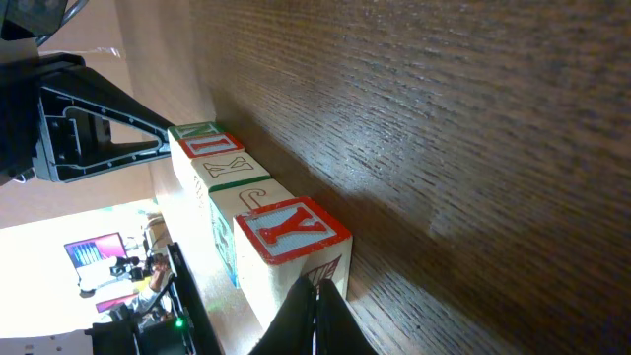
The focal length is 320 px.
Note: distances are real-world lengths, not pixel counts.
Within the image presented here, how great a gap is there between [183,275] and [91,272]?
7.232 feet

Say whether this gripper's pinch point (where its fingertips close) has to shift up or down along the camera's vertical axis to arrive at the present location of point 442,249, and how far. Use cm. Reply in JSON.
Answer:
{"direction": "up", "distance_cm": 1.8}

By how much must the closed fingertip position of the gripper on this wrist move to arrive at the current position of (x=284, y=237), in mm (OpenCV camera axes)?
(-8, -17, 2)

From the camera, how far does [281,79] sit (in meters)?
0.121

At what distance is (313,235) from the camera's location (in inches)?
3.87

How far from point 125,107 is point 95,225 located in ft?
8.239

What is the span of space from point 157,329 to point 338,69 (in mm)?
525

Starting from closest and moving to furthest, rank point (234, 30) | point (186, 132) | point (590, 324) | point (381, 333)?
point (590, 324), point (381, 333), point (234, 30), point (186, 132)

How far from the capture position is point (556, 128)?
0.049m

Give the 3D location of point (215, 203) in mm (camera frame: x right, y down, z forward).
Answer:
(-38, 10, 124)

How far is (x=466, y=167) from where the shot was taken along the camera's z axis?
0.063m

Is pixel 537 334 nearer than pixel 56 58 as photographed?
Yes

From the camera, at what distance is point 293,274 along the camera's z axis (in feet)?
0.294

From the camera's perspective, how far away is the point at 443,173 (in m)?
0.068

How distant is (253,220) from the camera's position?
0.338ft

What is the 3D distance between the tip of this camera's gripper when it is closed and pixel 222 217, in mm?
44

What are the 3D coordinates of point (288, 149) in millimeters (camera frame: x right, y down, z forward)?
(-10, -11, 128)

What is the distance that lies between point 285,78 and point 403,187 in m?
0.064

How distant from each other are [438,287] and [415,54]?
0.053 meters

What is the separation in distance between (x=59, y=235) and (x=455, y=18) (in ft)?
9.014

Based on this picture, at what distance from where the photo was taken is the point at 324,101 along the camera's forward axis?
10.0cm

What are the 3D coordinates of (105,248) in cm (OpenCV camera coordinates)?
(-147.9, 51.1, 227.1)

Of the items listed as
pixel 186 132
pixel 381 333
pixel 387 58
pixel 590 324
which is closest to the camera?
pixel 590 324

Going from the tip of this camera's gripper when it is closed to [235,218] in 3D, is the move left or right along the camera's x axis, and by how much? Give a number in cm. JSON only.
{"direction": "left", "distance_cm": 2.5}

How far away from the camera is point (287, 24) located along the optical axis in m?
0.109

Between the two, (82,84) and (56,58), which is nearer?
(82,84)

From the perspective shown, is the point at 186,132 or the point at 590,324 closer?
the point at 590,324
